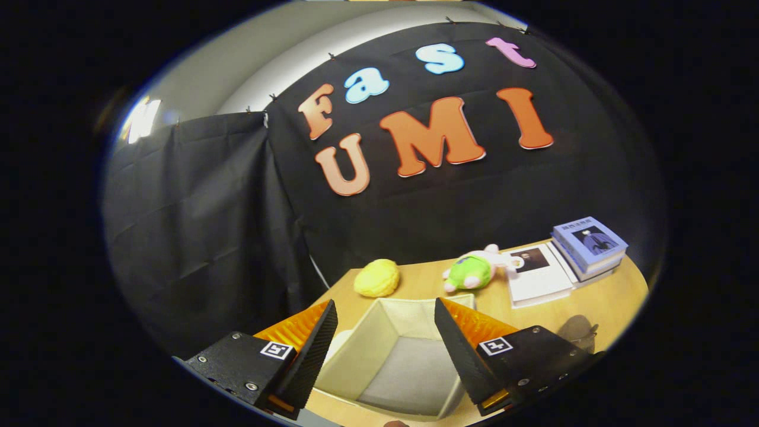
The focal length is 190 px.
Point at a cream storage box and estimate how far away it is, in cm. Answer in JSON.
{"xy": [356, 362], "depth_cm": 24.7}
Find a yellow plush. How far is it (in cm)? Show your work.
Position in the image: (377, 277)
Opposite edges: (354, 278), (401, 278)
Span in the image = 401 - 354 = 47 px
True span: about 15.3 cm
Depth = focal length * true span / span in the image = 190 * 15.3 / 47 = 61.9 cm
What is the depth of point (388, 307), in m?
0.342
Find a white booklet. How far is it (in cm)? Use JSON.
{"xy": [537, 275], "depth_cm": 36.0}
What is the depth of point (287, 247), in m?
0.972
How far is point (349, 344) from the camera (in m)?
0.250
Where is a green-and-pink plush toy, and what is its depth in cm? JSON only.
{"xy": [474, 271], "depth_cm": 41.6}
